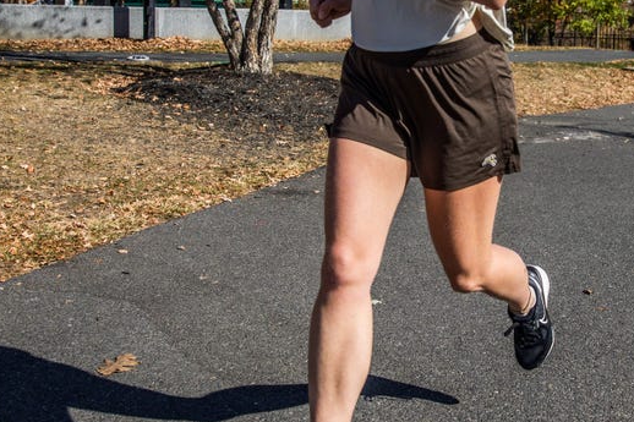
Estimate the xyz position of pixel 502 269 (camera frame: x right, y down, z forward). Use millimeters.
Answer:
(593, 189, 3051)

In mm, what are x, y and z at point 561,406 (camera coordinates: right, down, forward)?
(845, 680, 3281)

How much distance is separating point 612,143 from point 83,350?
7319 mm

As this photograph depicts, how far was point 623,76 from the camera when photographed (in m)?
16.9

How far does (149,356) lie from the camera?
382cm

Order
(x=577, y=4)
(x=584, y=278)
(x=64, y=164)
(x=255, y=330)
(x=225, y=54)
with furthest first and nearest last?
1. (x=577, y=4)
2. (x=225, y=54)
3. (x=64, y=164)
4. (x=584, y=278)
5. (x=255, y=330)

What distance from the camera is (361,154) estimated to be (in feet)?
8.52

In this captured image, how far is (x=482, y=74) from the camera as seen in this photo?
103 inches

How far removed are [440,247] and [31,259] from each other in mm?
2912

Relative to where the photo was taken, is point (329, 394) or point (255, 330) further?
point (255, 330)

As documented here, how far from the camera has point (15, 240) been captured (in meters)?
5.46

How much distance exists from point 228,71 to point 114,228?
6.08 m

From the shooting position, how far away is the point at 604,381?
11.5ft

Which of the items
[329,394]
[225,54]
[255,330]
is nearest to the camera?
[329,394]

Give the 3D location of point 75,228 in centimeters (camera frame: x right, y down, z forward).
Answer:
(-138, 10, 576)

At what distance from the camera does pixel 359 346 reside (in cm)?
256

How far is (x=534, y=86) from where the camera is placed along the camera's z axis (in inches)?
572

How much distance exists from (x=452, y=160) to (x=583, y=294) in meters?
2.31

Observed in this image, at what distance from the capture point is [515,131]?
9.11 feet

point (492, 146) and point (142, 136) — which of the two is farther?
point (142, 136)

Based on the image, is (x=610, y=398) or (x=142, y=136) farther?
(x=142, y=136)

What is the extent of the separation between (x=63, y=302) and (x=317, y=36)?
830 inches

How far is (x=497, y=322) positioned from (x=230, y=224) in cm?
232
